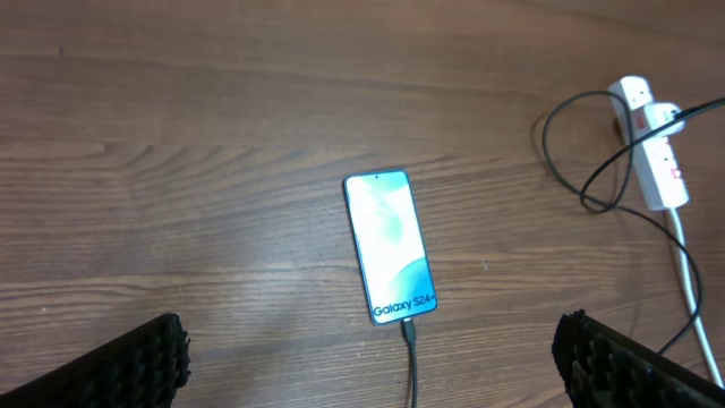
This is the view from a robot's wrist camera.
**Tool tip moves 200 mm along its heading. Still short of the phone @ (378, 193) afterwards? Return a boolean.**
true

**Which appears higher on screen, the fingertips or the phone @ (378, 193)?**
the phone @ (378, 193)

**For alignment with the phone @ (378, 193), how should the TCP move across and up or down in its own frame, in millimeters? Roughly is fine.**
right: 17 mm / down: 92 mm

